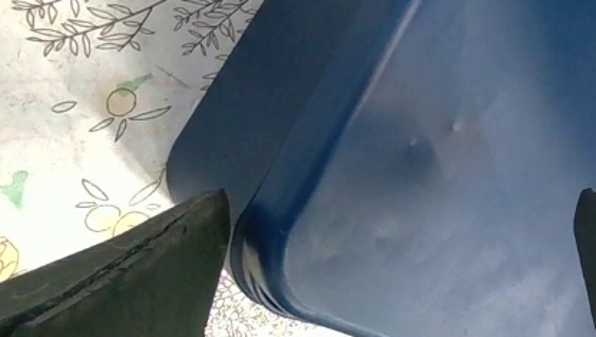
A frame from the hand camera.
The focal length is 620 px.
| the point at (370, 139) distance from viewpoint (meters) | 0.144 |
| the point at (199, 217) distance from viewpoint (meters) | 0.134 |
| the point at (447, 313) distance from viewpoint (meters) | 0.179 |
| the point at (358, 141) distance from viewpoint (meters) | 0.142 |
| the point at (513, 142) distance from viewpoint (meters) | 0.170 |
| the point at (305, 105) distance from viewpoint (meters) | 0.151 |
